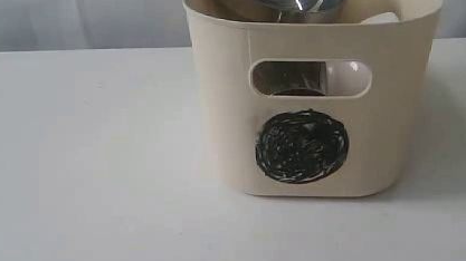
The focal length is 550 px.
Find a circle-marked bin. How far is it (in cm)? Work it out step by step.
Location: (330, 146)
Edge pixels: (198, 71), (424, 71)
Apparent span = 424 − 198 = 226 px
Real span ≈ 15.3 cm
Distance from the camera = focal length × real span ÷ apparent span = 550 × 15.3 ÷ 226 = 37.2 cm
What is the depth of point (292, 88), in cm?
37.9
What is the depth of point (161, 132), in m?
0.523
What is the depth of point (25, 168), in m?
0.469
